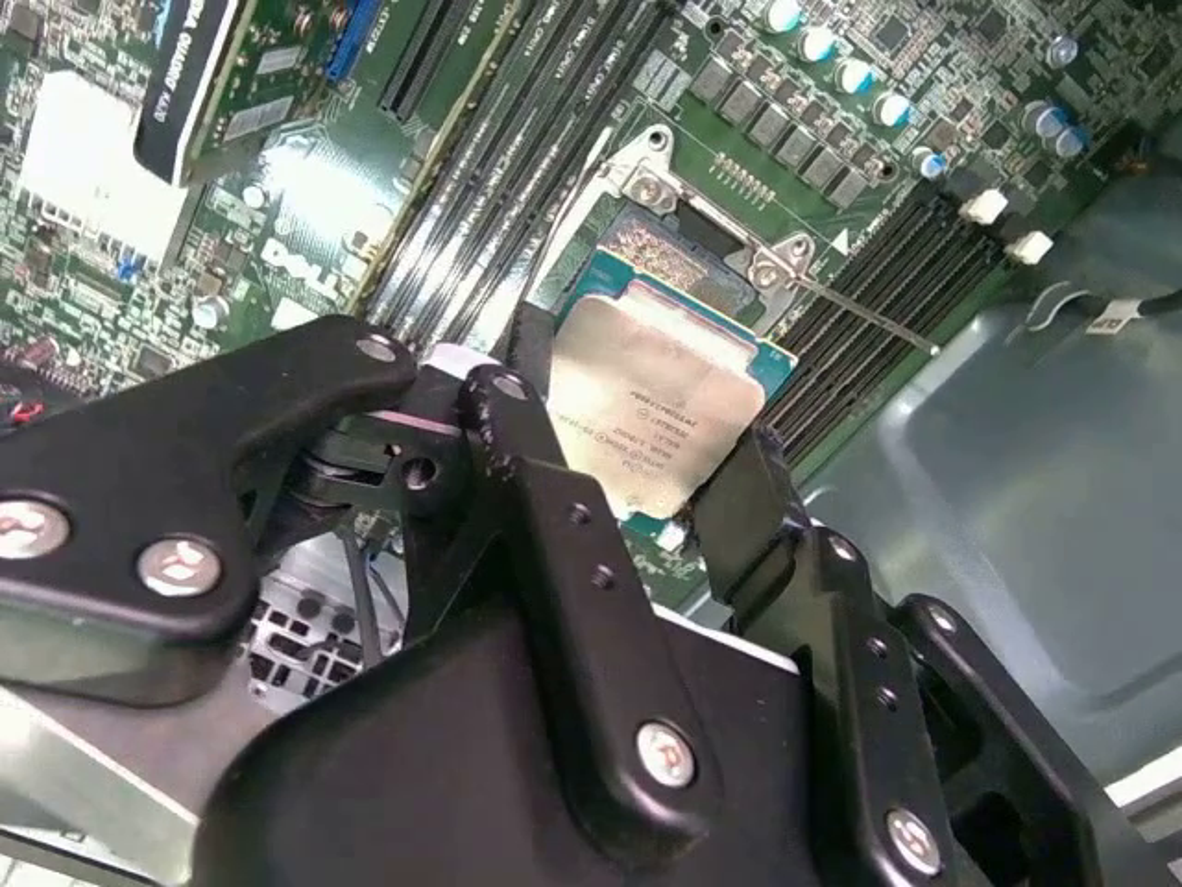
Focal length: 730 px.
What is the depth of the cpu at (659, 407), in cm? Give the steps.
True span ≈ 4.3 cm
Edge pixels: (552, 343), (731, 451)
Apparent span = √((731 − 552)² + (451 − 343)²) = 209 px
Depth = focal length × true span ÷ apparent span = 730 × 4.3 ÷ 209 = 15.0 cm
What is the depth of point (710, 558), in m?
0.142
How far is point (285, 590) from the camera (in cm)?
33.4
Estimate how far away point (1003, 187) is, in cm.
21.9
